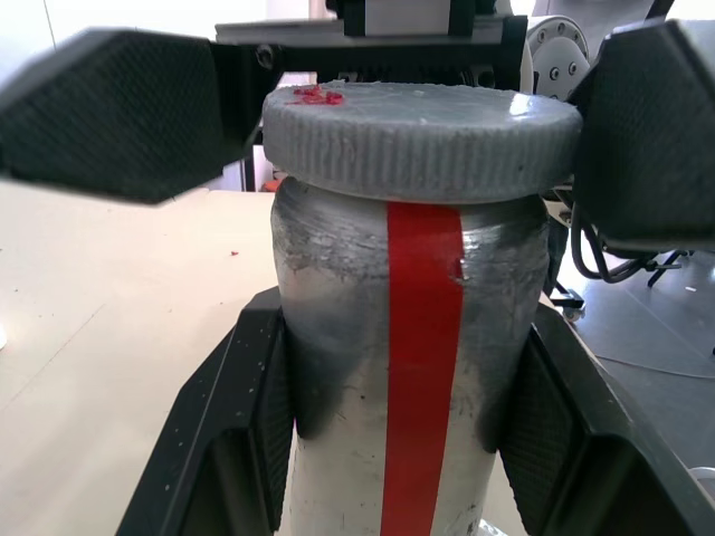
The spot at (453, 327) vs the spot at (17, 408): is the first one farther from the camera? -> no
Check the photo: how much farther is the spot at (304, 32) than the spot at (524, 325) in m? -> 0.035
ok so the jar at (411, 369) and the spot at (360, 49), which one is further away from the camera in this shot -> spot at (360, 49)
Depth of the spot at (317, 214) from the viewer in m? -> 0.062
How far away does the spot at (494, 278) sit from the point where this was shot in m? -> 0.060
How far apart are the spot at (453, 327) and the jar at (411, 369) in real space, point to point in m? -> 0.009
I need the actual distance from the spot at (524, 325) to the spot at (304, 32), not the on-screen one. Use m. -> 0.082
